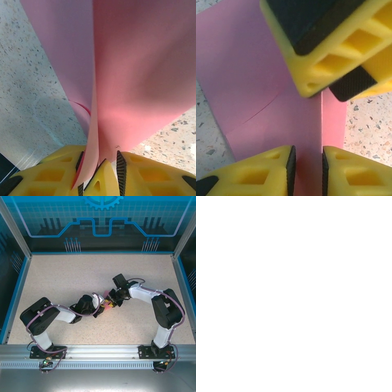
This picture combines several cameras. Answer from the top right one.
**Question:** In 3D, how far are the fingertips from the paper at (x=243, y=62) in cm? Reply in plain English.
**Answer:** I estimate 8.3 cm.

